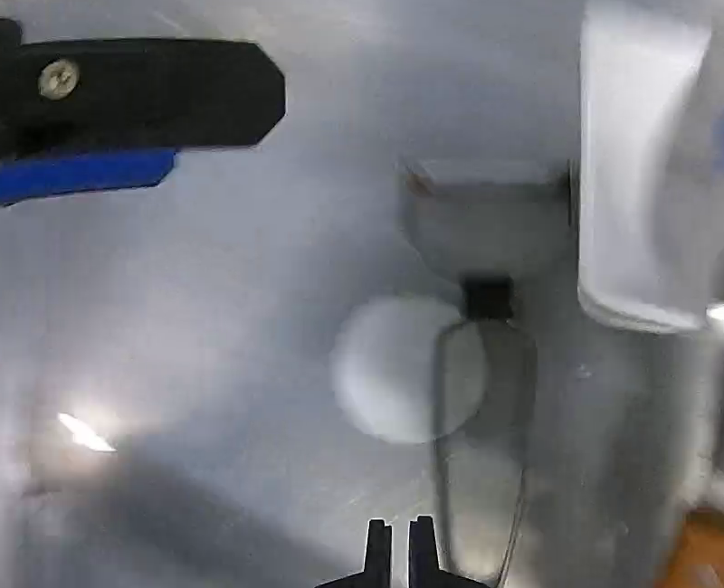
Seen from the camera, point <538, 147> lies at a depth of 18.1 cm.
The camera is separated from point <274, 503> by 18.9 cm.
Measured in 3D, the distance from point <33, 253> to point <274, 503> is 18.6 cm.
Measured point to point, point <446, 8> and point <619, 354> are 14.5 cm apart.
